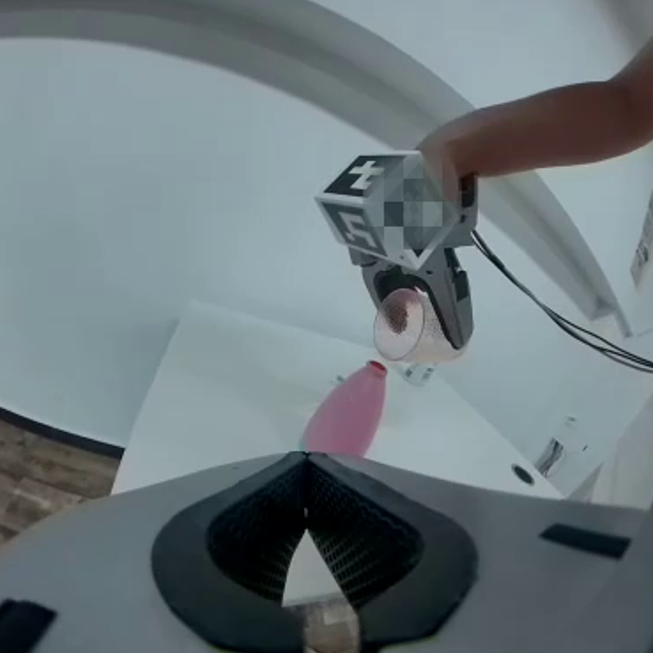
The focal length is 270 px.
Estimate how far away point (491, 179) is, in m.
0.725
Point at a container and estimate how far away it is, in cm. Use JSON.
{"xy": [345, 409], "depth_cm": 29.7}
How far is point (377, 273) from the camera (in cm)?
29.4
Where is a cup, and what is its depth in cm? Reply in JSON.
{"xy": [407, 322], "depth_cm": 28.3}
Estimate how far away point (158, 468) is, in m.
0.224
